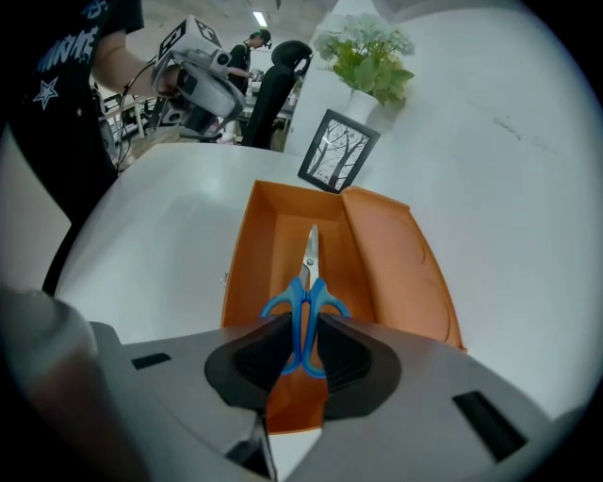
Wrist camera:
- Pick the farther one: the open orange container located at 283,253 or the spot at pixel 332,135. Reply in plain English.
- The spot at pixel 332,135 is further away.
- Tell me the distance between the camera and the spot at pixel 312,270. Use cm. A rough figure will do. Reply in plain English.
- That's 13 cm.
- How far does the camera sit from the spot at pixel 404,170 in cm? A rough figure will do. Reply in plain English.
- 26 cm, roughly.
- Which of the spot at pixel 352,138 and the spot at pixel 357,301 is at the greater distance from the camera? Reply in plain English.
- The spot at pixel 352,138, by depth.
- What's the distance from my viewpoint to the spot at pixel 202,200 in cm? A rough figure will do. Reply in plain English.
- Looks like 23 cm.
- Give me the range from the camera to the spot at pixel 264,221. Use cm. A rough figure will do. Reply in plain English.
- The depth is 22 cm.
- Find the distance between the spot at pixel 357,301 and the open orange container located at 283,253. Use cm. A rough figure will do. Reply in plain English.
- Roughly 13 cm.
